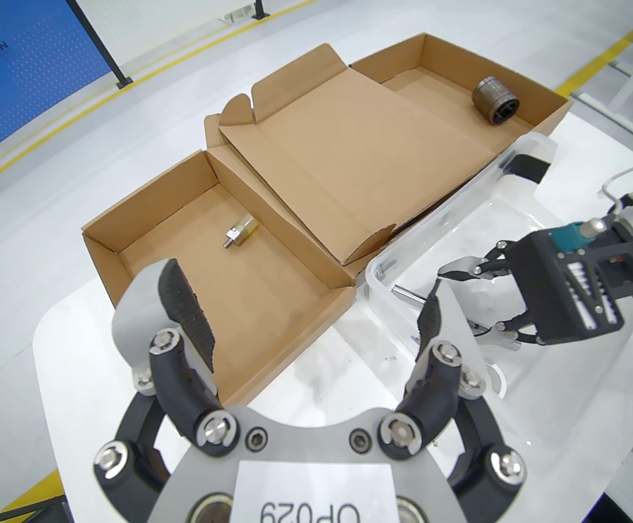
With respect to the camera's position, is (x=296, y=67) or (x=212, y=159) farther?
(x=296, y=67)

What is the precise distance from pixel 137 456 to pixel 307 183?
326 mm

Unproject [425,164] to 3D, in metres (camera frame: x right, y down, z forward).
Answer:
(0.147, -0.132, 0.338)

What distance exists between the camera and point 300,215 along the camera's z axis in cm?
29.6

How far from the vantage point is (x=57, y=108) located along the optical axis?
71.33 inches

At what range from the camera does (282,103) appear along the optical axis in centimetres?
41.6

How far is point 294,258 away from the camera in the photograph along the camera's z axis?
1.145ft

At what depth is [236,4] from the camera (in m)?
2.182

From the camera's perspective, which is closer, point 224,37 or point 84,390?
point 84,390

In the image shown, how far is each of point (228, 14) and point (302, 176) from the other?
3.059m

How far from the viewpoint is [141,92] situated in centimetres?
187.9

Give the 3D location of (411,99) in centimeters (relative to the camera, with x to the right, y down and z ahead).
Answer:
(19.1, -32.3, 49.4)

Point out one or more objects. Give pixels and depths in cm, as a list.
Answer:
- small brass fitting (240, 230): 34.9 cm
- dark bearing (495, 101): 42.0 cm

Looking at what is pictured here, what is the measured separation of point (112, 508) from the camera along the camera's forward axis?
0.224 metres

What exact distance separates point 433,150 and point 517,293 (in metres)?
0.218

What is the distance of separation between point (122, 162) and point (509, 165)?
6.624ft

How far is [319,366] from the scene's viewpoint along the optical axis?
281 mm

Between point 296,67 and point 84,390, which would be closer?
point 84,390
